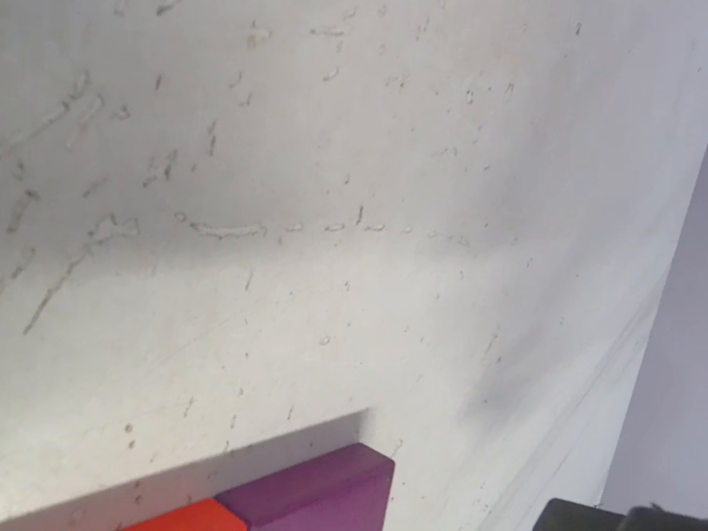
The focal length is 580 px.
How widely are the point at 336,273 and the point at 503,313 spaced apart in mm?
113

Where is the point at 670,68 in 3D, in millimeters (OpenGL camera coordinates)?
(153, 88, -339)

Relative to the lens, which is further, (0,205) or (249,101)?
(249,101)

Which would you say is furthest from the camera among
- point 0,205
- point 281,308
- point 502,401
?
point 502,401

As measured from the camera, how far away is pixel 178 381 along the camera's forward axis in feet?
0.383

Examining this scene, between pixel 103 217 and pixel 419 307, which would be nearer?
pixel 103 217

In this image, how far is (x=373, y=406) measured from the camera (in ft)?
0.593

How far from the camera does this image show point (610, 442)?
0.462m

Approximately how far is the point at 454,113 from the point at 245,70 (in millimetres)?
81

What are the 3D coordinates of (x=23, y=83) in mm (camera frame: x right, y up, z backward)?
(-48, 25, -83)

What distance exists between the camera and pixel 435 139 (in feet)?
0.579

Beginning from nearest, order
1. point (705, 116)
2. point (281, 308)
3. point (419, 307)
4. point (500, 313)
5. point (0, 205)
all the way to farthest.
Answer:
point (0, 205)
point (281, 308)
point (419, 307)
point (500, 313)
point (705, 116)

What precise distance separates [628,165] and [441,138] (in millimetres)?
182

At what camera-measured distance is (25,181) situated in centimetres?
8.5

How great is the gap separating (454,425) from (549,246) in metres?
0.083

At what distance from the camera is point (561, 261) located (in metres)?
0.282

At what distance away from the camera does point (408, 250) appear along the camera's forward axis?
0.584ft

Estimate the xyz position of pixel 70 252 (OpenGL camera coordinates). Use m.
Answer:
(-0.047, 0.002, -0.093)

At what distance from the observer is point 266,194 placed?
0.127 metres

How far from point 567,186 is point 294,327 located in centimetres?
16.2

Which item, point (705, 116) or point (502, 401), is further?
point (705, 116)

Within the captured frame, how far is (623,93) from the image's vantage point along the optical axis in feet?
0.957
